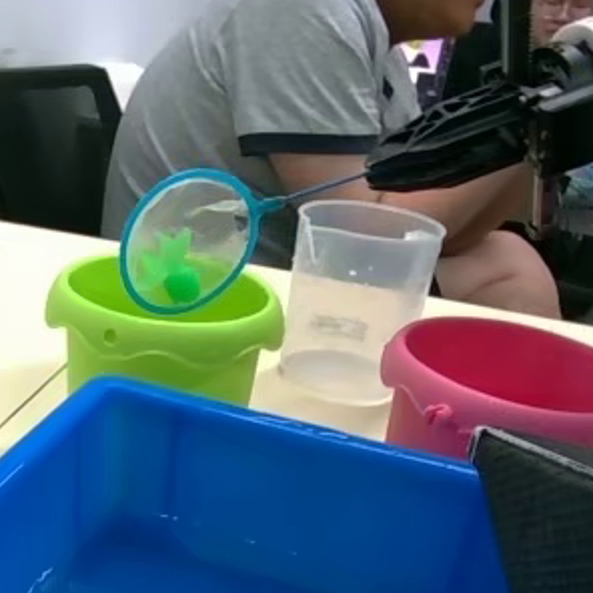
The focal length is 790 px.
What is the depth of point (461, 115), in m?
0.363
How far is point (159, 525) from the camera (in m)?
0.317
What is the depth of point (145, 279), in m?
0.390
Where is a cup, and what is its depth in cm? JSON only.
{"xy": [363, 255], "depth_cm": 47.9}
